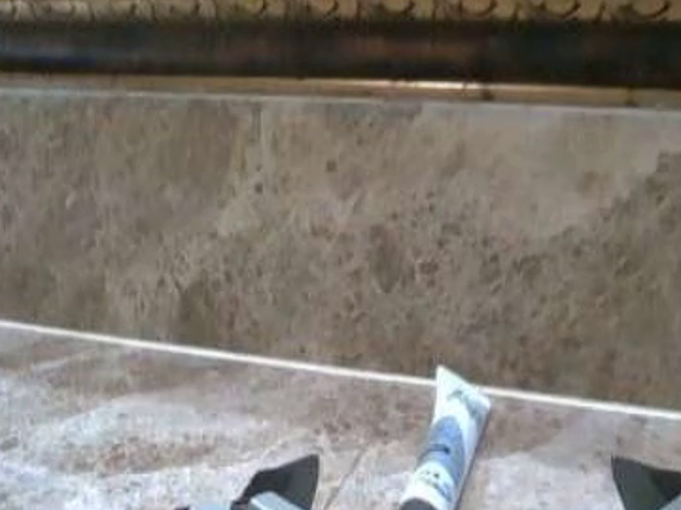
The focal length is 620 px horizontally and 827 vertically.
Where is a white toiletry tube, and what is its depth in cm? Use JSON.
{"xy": [460, 405], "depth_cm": 31.3}
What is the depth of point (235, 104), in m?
0.35
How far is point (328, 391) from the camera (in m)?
0.36
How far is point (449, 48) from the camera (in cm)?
31.0
